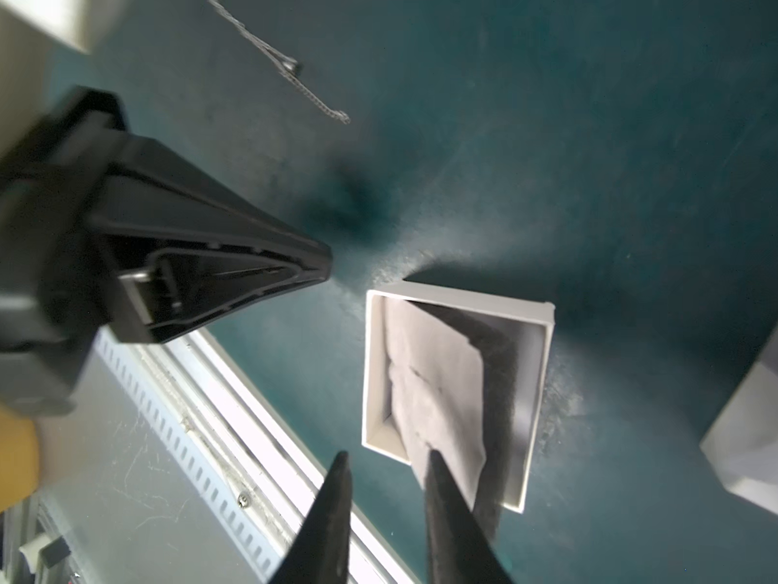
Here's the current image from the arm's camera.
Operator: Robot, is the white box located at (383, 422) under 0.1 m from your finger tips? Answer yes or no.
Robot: yes
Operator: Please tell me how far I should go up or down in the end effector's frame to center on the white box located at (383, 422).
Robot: 0.043 m down
